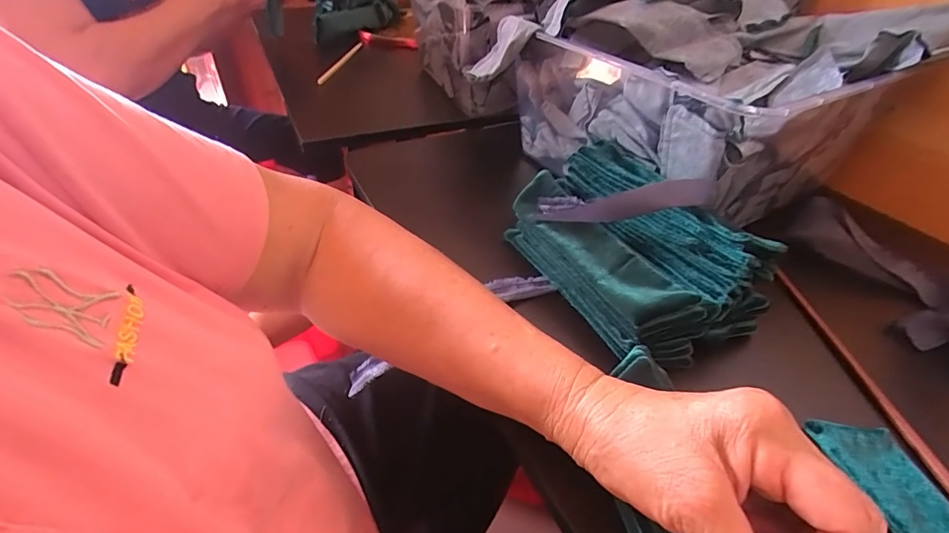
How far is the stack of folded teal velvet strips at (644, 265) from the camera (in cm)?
36.6
